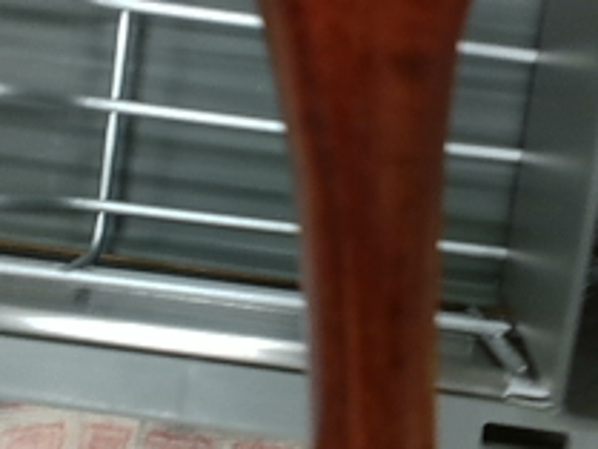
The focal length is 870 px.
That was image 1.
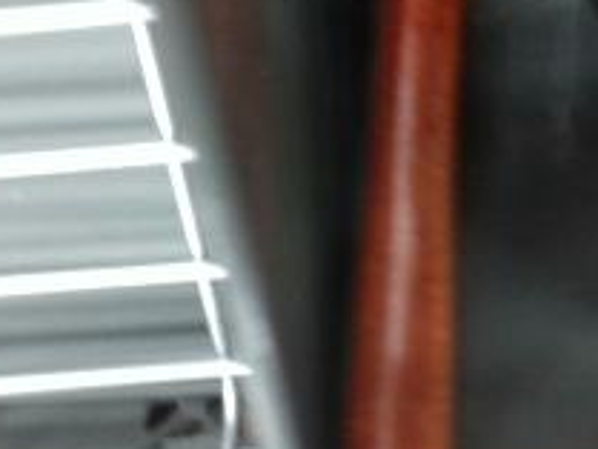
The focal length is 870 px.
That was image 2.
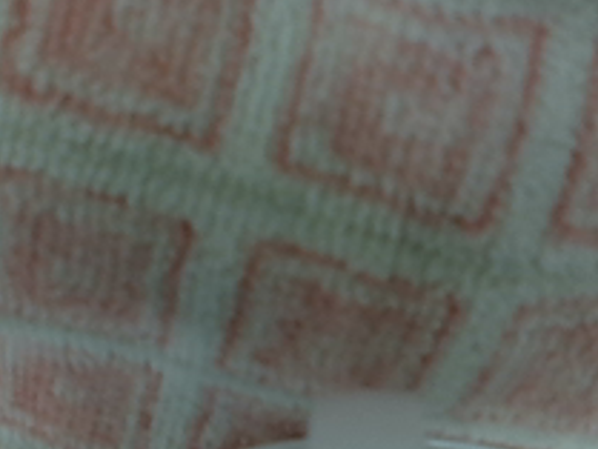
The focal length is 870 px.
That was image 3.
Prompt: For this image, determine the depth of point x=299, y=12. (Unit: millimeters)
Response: roughly 63 millimetres

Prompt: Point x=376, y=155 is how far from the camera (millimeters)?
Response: roughly 67 millimetres

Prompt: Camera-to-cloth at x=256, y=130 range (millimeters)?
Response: roughly 68 millimetres

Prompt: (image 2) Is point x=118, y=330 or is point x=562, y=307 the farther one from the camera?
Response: point x=118, y=330

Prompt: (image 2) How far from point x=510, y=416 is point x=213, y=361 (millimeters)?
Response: roughly 136 millimetres

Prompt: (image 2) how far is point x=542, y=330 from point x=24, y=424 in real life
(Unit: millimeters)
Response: roughly 176 millimetres

